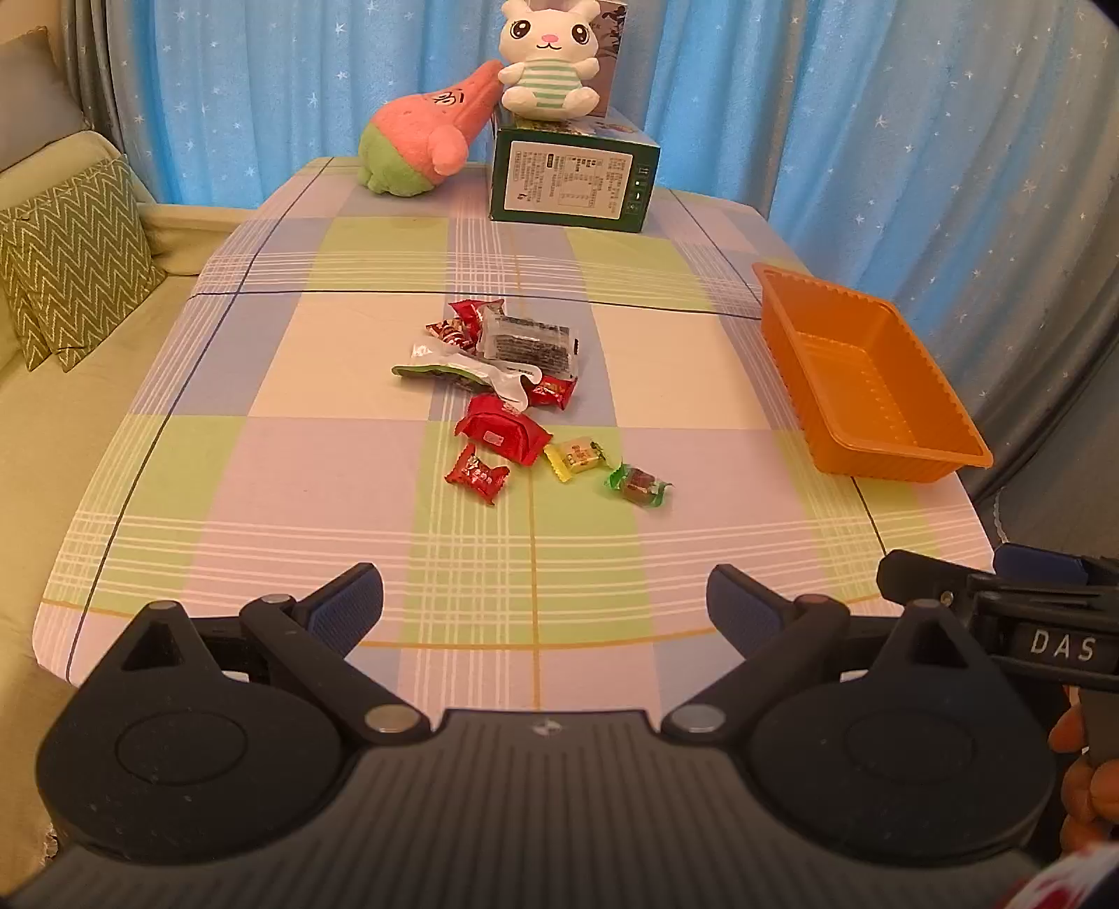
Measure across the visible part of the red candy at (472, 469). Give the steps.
Real size: about 3.8 cm
Edge pixels: (456, 460), (503, 486)
Apparent size = sqrt((503 - 456)^2 + (486 - 460)^2) = 54 px
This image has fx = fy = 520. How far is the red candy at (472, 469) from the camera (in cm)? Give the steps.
Distance = focal length * real size / apparent size = 520 * 3.8 / 54 = 36.6 cm
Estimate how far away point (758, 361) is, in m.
0.51
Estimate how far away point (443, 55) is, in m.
0.79
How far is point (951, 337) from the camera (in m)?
0.96
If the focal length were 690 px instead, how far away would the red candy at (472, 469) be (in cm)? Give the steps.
Distance = focal length * real size / apparent size = 690 * 3.8 / 54 = 48.6 cm
